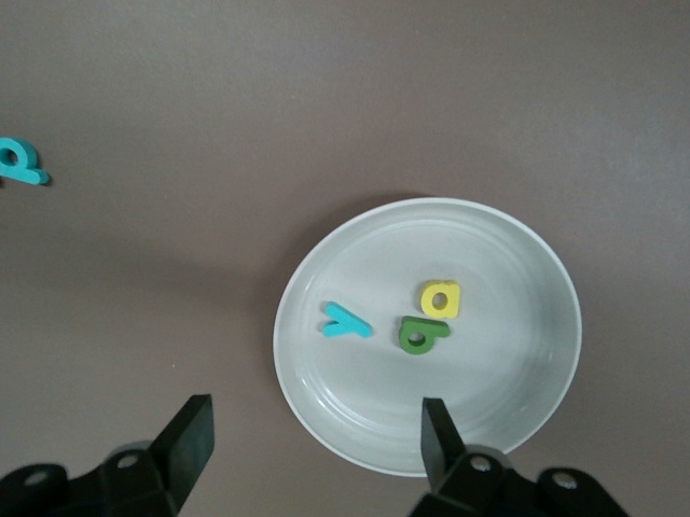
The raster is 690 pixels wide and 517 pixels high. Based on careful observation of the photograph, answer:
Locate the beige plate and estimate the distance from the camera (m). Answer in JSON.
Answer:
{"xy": [508, 322], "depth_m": 0.285}

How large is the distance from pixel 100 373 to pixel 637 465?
415 mm

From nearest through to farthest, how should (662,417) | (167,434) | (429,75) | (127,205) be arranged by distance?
(167,434) → (429,75) → (127,205) → (662,417)

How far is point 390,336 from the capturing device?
0.290 meters

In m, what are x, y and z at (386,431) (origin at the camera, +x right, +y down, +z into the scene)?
(0.029, 0.126, 0.307)

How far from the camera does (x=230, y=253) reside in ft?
0.916

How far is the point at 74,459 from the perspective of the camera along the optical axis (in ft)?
1.070

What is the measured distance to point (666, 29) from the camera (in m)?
0.240

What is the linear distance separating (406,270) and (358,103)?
0.110m

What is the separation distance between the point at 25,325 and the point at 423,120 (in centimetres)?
30.9

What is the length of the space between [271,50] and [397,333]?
0.647ft

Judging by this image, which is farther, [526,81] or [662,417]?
[662,417]

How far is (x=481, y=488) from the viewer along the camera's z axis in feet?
0.325

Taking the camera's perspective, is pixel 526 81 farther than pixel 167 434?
Yes

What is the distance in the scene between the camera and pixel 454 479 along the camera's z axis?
10.3 centimetres

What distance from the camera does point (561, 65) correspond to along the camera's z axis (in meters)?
0.246

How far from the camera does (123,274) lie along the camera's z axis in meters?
0.284

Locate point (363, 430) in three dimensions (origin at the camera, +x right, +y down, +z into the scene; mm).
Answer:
(12, 125, 305)
